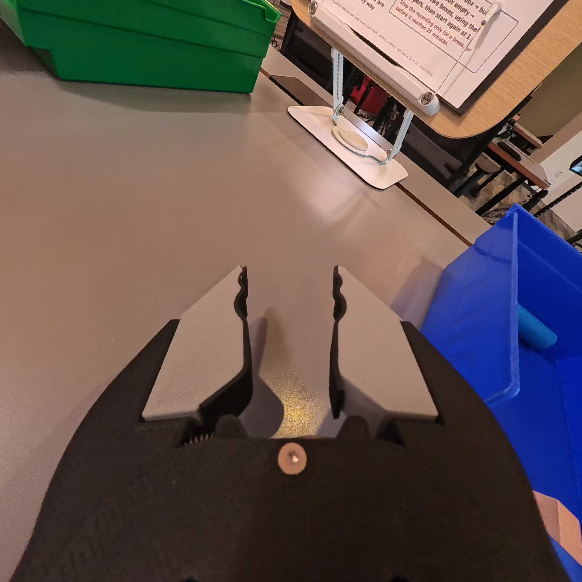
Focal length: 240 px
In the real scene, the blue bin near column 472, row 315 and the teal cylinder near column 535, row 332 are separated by 20.0 cm, point to point.
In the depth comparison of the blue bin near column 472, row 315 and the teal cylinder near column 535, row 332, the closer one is the blue bin.
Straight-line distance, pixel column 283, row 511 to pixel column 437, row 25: 43.4 cm.
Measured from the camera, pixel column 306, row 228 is 27.3 cm away.
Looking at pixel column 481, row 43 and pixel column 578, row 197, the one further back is pixel column 578, row 197.
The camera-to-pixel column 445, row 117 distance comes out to 29.2 cm.
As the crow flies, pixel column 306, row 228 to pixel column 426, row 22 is 26.6 cm.
